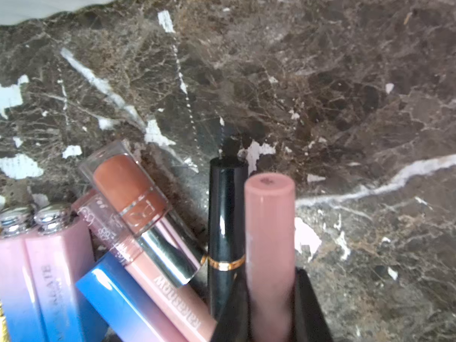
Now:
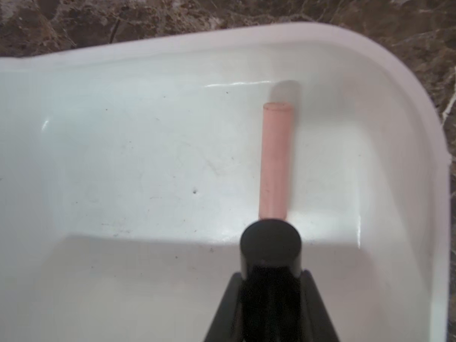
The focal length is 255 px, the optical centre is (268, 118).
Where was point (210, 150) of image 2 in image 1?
out of view
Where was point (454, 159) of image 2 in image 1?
out of view
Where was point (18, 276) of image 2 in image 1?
out of view
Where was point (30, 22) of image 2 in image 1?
out of view
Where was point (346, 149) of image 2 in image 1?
out of view
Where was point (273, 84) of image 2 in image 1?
out of view
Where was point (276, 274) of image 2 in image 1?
moved
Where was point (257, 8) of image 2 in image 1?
out of view
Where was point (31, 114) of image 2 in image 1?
out of view
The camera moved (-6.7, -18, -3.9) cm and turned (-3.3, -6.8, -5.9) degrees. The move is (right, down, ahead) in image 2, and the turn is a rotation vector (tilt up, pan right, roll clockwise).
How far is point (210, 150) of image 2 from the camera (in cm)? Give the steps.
Match in image 1: out of view, so can't triangulate
Estimated depth ≈ 16.2 cm
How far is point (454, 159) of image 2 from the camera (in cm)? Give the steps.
Match in image 1: out of view, so can't triangulate
Estimated depth ≈ 14.5 cm
